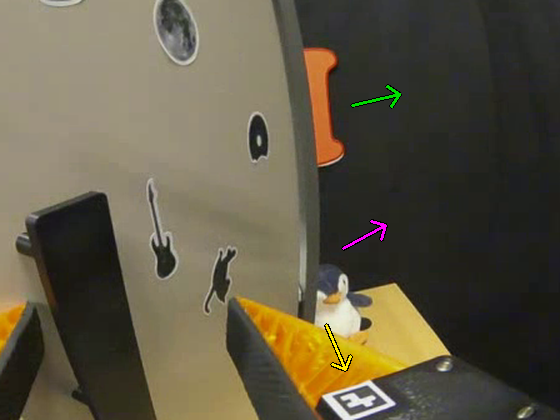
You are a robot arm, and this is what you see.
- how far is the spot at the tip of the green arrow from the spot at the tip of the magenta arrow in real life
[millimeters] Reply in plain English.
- My estimate is 342 mm.
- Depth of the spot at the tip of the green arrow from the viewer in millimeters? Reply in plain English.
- Estimated at 874 mm.
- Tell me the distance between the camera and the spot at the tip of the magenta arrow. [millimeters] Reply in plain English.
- The depth is 979 mm.
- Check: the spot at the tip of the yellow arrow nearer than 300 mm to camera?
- yes
